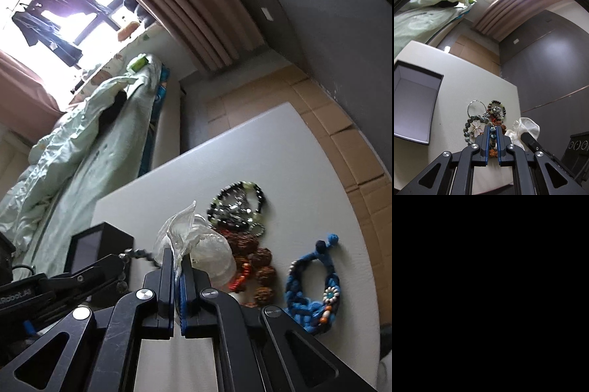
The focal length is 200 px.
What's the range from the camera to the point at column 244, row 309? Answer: Roughly 2.9 inches.
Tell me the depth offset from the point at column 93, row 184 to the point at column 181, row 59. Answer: Roughly 34.4 inches.
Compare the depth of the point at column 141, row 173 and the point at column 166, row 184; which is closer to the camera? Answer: The point at column 166, row 184.
